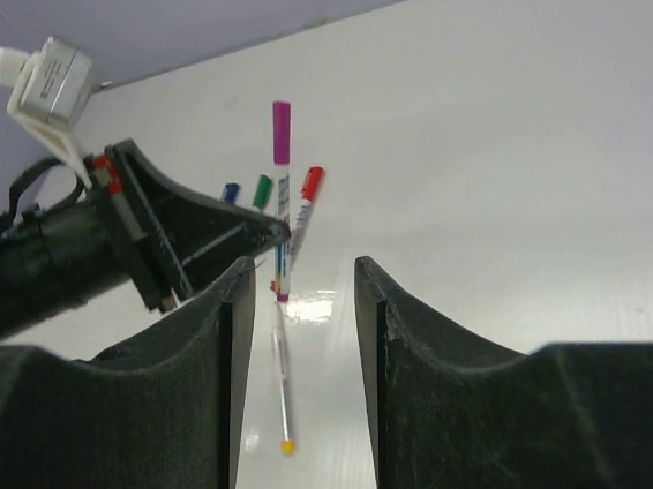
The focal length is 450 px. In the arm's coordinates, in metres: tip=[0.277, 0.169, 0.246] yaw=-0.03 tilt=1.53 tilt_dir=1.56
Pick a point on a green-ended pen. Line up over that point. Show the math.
Green-ended pen: pixel (265, 183)
Spot straight below the gripper: (457, 413)
Error right in the image ≈ -0.158 m
Error up in the image ≈ 0.254 m
Image right, in the arm's axes = (cos(yaw), sin(yaw)) = (cos(-0.03), sin(-0.03)) = (1.000, -0.030)
Image up, in the arm's axes = (-sin(yaw), cos(yaw)) = (0.030, 1.000)
Move = error right × image right + error up × image up = -0.158 × (1.000, -0.030) + 0.254 × (0.030, 1.000) = (-0.150, 0.259) m
Goal = tip + move = (0.277, 0.169) + (-0.150, 0.259) = (0.127, 0.428) m
Length of the move = √((-0.150)² + 0.259²) = 0.299 m
Lined up before moving (within 0.02 m)? 0.299 ≥ 0.02, so no
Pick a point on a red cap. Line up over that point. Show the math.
Red cap: pixel (314, 178)
Spot straight below the gripper: (457, 413)
Error right in the image ≈ -0.098 m
Error up in the image ≈ 0.240 m
Image right, in the arm's axes = (cos(yaw), sin(yaw)) = (cos(-0.03), sin(-0.03)) = (1.000, -0.030)
Image up, in the arm's axes = (-sin(yaw), cos(yaw)) = (0.030, 1.000)
Move = error right × image right + error up × image up = -0.098 × (1.000, -0.030) + 0.240 × (0.030, 1.000) = (-0.091, 0.243) m
Goal = tip + move = (0.277, 0.169) + (-0.091, 0.243) = (0.186, 0.412) m
Length of the move = √((-0.091)² + 0.243²) = 0.259 m
Lined up before moving (within 0.02 m)? 0.259 ≥ 0.02, so no
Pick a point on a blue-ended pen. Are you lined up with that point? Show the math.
Blue-ended pen: pixel (232, 189)
Spot straight below the gripper: (457, 413)
Error right in the image ≈ -0.204 m
Error up in the image ≈ 0.263 m
Image right, in the arm's axes = (cos(yaw), sin(yaw)) = (cos(-0.03), sin(-0.03)) = (1.000, -0.030)
Image up, in the arm's axes = (-sin(yaw), cos(yaw)) = (0.030, 1.000)
Move = error right × image right + error up × image up = -0.204 × (1.000, -0.030) + 0.263 × (0.030, 1.000) = (-0.196, 0.269) m
Goal = tip + move = (0.277, 0.169) + (-0.196, 0.269) = (0.081, 0.438) m
Length of the move = √((-0.196)² + 0.269²) = 0.333 m
Lined up (within 0.02 m)? 0.333 ≥ 0.02, so no
